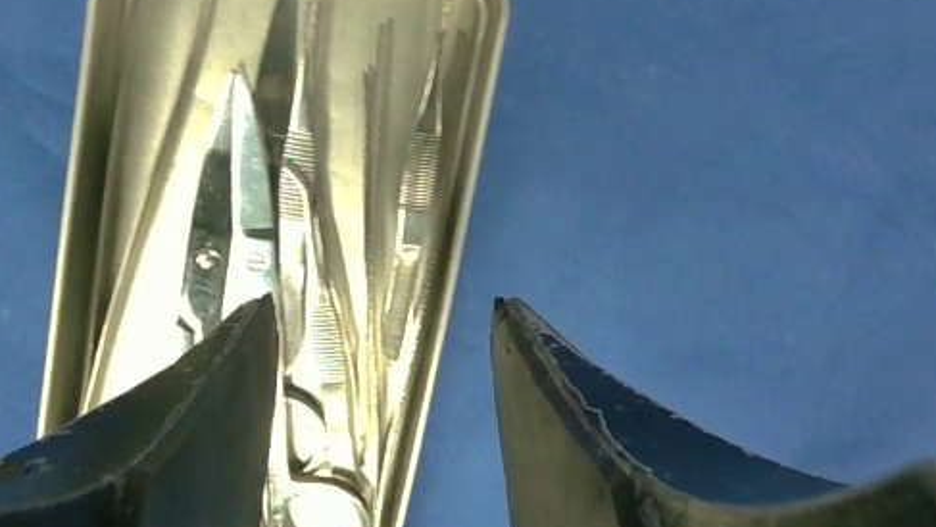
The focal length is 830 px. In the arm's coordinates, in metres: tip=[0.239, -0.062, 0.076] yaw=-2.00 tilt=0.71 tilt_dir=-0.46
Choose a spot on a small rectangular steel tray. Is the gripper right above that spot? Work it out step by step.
Small rectangular steel tray: at (296, 33)
Going straight down, the gripper lands at: (379, 245)
Gap right in the picture ≈ -0.019 m
Gap up in the picture ≈ 0.052 m
Picture right, in the arm's axes = (cos(yaw), sin(yaw)) = (cos(-2.00), sin(-2.00)) = (-0.416, -0.909)
Picture up, in the arm's axes = (-sin(yaw), cos(yaw)) = (0.909, -0.416)
Move = gap right × picture right + gap up × picture up = -0.019 × (-0.416, -0.909) + 0.052 × (0.909, -0.416) = (0.055, -0.004) m
New position = tip + move = (0.239, -0.062) + (0.055, -0.004) = (0.294, -0.066) m
Length of the move = √(0.055² + (-0.004)²) = 0.055 m
Lined up (within 0.02 m)? 0.055 ≥ 0.02, so no
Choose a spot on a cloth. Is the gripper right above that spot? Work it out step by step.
Cloth: at (800, 208)
Going straight down, the gripper lands at: (379, 245)
Gap right in the picture ≈ 0.107 m
Gap up in the picture ≈ 0.008 m
Picture right, in the arm's axes = (cos(yaw), sin(yaw)) = (cos(-2.00), sin(-2.00)) = (-0.416, -0.909)
Picture up, in the arm's axes = (-sin(yaw), cos(yaw)) = (0.909, -0.416)
Move = gap right × picture right + gap up × picture up = 0.107 × (-0.416, -0.909) + 0.008 × (0.909, -0.416) = (-0.037, -0.101) m
New position = tip + move = (0.239, -0.062) + (-0.037, -0.101) = (0.202, -0.163) m
Length of the move = √((-0.037)² + (-0.101)²) = 0.108 m
Lined up (within 0.02 m)? 0.108 ≥ 0.02, so no
